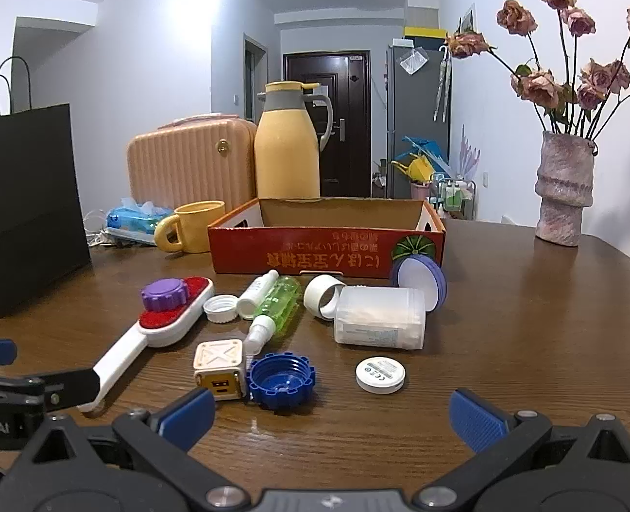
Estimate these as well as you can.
Give the depth of the spot at pixel (142, 269) relative to the camera. Answer in centimeters. Roughly is fine.
Its depth is about 57 centimeters.
Nearer to camera: the spot at pixel (447, 466), or the spot at pixel (535, 293)?
The spot at pixel (447, 466) is in front.
What distance separates the spot at pixel (168, 281) from the camera? Answer in centimeters. Roughly is fine.
38 centimeters or so.
Checking: how far is the spot at pixel (383, 249) from my camera right now? Answer in centimeters. Roughly is fine.
Maybe 47 centimeters.
Which one is more in the foreground, the spot at pixel (332, 422) or the spot at pixel (132, 387)?
The spot at pixel (332, 422) is nearer the lens.
